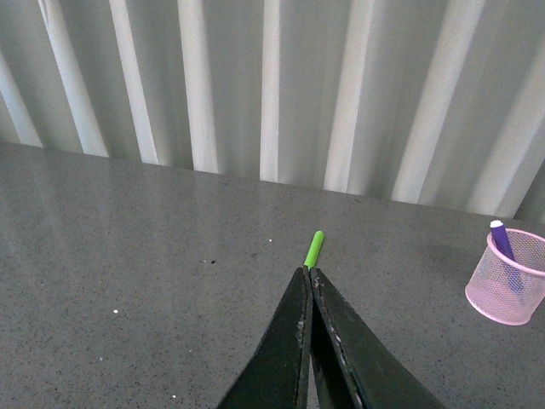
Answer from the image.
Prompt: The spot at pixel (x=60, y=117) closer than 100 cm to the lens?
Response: Yes

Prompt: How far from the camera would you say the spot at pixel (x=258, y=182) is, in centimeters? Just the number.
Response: 73.5

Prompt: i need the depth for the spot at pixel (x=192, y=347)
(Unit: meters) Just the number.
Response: 0.388

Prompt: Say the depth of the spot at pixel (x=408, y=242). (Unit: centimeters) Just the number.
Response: 57.9

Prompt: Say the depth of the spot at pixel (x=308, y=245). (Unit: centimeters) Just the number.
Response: 55.5

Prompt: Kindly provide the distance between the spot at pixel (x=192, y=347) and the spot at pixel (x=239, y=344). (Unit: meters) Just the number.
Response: 0.054

